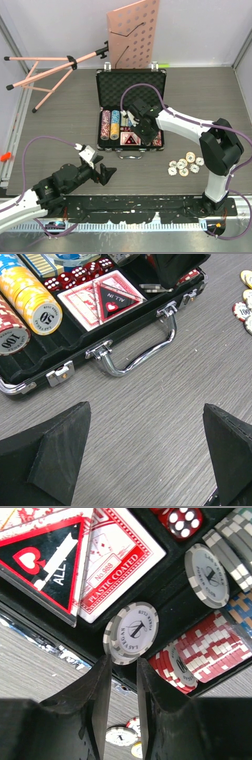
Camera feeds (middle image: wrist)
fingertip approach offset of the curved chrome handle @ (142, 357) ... 11 cm
